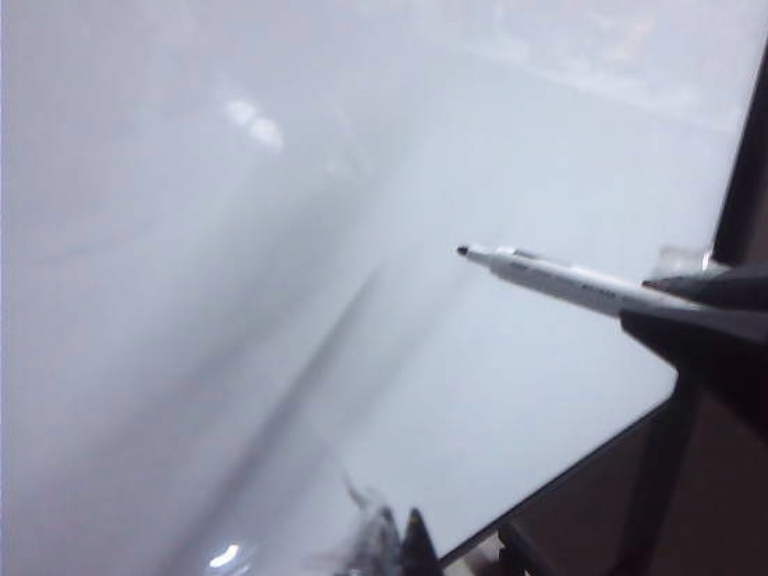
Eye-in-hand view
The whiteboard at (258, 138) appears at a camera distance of 25.4 cm.
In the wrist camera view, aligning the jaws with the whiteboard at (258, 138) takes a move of 7.2 cm to the left and 0.6 cm up.
